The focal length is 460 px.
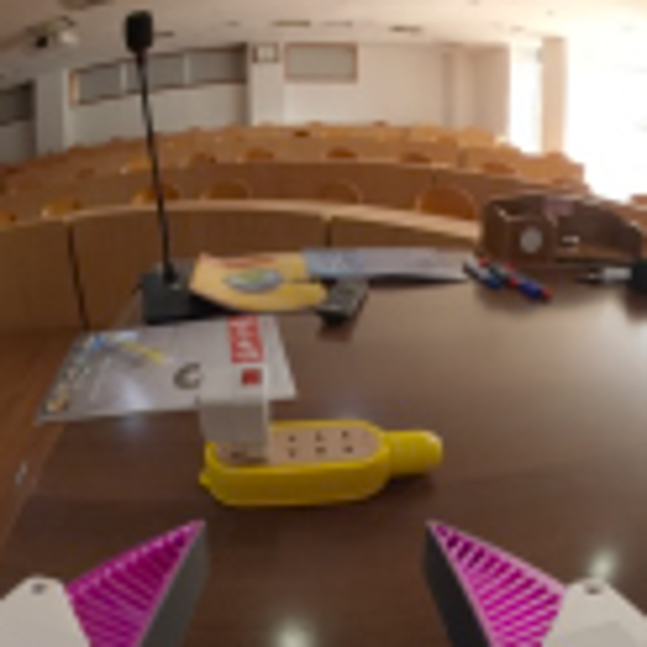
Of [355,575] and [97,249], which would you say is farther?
[97,249]

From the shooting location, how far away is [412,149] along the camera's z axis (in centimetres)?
408.8

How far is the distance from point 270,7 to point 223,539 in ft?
16.449

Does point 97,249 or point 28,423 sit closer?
point 28,423

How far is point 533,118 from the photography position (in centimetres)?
586.7

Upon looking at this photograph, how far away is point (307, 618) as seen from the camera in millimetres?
234

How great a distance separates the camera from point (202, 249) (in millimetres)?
2446

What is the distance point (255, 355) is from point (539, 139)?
656.1cm

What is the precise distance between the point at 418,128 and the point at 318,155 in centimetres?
150.3

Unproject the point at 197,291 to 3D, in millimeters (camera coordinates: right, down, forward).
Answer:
(-181, -47, 646)

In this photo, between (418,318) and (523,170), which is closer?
(418,318)

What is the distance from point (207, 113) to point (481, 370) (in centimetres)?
708.4

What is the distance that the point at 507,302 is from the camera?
2.268ft

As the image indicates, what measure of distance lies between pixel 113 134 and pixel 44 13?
12.796 ft

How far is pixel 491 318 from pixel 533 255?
31.3 centimetres

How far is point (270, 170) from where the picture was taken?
335.0 cm

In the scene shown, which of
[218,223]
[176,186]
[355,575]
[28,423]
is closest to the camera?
[355,575]

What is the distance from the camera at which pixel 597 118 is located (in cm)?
478.9

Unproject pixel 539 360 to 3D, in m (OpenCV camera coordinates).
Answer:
(0.265, 0.042, 0.522)

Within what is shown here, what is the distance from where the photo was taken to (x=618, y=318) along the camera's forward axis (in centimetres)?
64.5

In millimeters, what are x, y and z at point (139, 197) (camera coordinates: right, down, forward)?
(-1432, -1008, 3317)

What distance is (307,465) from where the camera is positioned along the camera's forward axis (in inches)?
12.39

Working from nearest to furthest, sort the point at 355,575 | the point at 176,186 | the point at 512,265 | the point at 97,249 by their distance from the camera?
1. the point at 355,575
2. the point at 512,265
3. the point at 97,249
4. the point at 176,186
